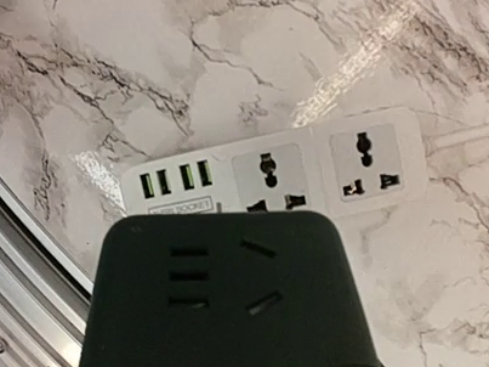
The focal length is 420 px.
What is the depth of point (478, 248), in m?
0.223
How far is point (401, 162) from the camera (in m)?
0.197
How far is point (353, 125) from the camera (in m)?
0.198
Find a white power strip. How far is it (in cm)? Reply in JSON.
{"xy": [356, 163], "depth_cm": 20.0}
